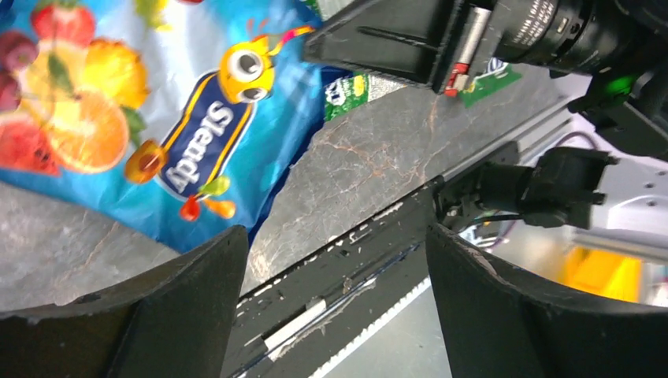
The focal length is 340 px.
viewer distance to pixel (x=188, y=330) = 91 mm.
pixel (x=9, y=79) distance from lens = 173 mm.
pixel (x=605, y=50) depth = 210 mm.
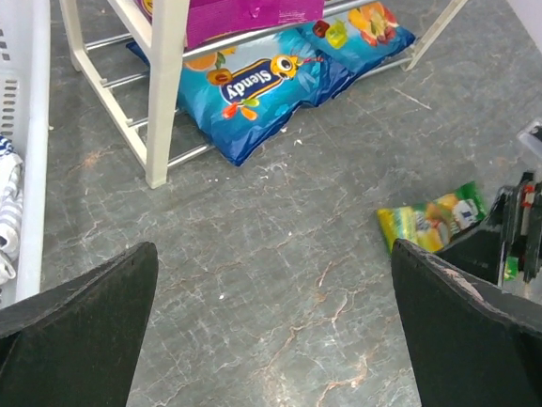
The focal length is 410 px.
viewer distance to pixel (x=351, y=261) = 471 mm.
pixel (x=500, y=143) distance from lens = 632 mm.
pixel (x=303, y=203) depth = 485 mm.
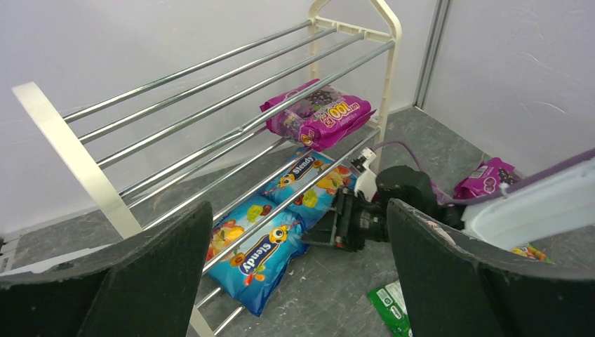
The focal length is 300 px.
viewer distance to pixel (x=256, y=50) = 682 mm.
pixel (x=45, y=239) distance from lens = 650 mm.
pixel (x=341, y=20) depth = 725 mm.
